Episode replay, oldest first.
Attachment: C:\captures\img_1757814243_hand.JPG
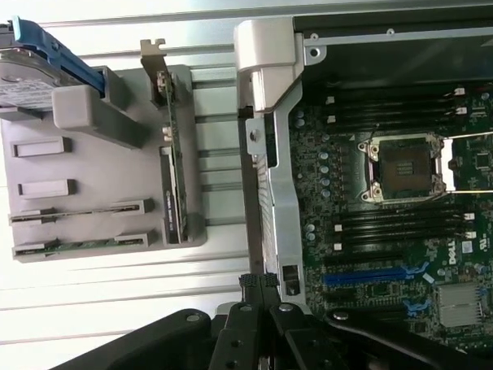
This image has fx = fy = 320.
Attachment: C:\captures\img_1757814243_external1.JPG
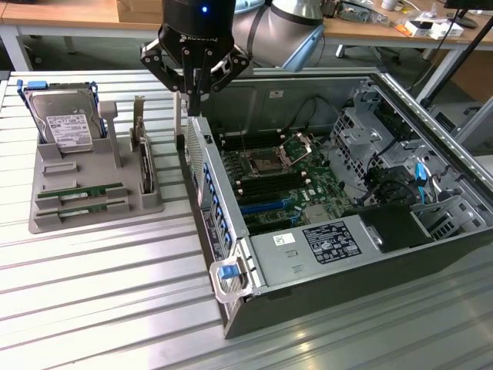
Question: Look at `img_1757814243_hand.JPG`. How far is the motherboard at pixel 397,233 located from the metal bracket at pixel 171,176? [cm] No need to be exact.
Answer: 25

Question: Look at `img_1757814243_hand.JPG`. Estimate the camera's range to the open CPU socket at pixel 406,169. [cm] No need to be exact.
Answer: 35

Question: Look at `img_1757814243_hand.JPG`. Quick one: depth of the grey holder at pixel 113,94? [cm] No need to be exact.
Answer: 33

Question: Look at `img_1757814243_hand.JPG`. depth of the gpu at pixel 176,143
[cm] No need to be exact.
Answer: 30

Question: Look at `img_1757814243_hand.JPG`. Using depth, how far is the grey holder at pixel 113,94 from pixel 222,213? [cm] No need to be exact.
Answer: 17

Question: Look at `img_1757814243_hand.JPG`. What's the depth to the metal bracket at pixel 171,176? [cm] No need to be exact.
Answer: 29

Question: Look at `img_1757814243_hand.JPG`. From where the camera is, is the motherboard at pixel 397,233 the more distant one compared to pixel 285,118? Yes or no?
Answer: Yes.

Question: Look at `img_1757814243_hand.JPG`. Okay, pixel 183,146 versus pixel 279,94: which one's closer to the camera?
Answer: pixel 279,94

